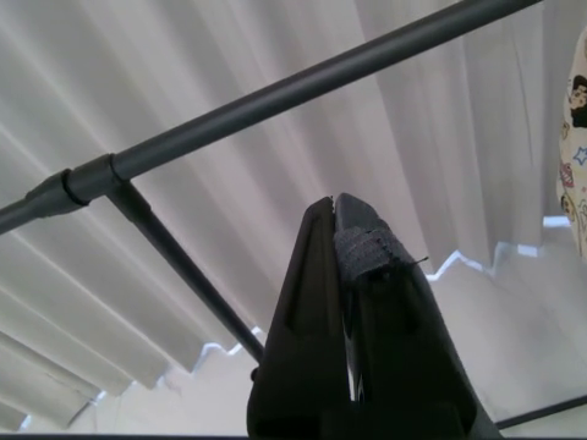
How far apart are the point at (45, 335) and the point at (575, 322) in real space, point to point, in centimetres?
167.1
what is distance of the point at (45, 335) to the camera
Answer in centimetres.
132.0
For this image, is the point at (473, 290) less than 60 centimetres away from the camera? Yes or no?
no
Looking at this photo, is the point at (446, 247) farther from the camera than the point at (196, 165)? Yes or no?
yes
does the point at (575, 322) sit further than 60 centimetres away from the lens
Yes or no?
yes
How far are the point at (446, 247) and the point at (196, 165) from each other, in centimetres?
90.7
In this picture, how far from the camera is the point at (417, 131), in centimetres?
107.4
